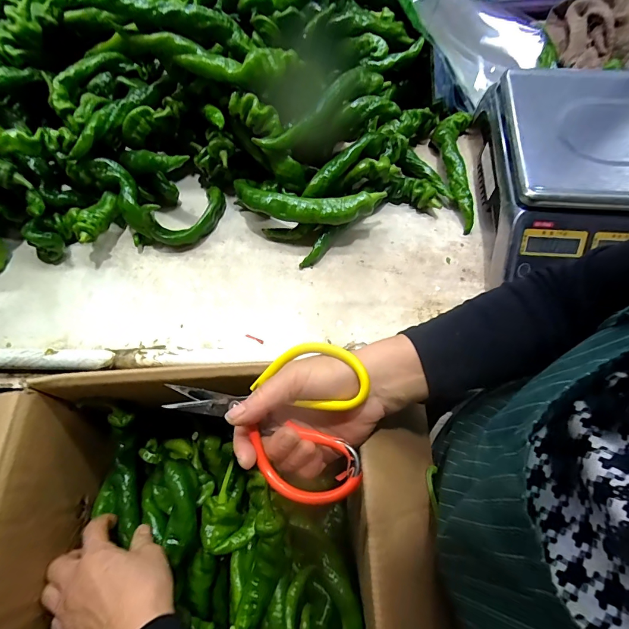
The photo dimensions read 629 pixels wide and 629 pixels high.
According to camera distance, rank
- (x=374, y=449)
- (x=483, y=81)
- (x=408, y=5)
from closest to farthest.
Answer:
(x=374, y=449) → (x=408, y=5) → (x=483, y=81)

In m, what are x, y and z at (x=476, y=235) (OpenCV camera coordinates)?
(0.241, -0.118, 0.541)

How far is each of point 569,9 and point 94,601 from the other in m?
1.053

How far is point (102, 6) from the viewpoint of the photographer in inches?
15.72

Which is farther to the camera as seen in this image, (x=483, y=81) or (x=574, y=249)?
(x=483, y=81)

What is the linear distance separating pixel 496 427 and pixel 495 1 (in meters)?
0.842

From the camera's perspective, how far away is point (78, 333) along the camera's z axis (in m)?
0.485

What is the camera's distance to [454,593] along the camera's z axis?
264mm

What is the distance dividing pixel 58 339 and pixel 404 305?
1.538 ft

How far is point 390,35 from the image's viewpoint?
0.532 m

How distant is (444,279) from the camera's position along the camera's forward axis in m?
0.519

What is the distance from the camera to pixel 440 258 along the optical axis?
0.531 m

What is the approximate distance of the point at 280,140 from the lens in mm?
477

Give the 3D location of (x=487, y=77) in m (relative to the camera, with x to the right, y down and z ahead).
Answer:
(0.330, -0.452, 0.693)

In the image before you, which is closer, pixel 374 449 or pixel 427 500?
pixel 374 449

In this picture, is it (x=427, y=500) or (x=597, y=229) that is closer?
(x=427, y=500)

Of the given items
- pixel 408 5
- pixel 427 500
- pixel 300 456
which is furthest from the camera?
pixel 408 5

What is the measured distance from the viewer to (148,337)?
48.6cm

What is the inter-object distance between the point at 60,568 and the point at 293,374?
30.0cm

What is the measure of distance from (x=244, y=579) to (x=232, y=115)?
55.2 centimetres

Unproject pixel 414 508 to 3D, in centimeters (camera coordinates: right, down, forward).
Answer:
(9.1, 17.6, 33.0)

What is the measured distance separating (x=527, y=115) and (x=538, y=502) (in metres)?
0.464

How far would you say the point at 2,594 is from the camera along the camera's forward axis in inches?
11.42
